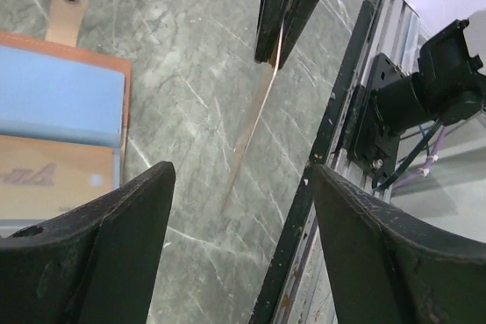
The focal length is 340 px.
The left-right offset of the beige card @ (x=21, y=178) with respect to the end effector is 13.4 centimeters to the left.
The forward offset of the beige card @ (x=21, y=178) from the gripper's fingertips along the gripper's pointing direction is 2.3 centimeters.
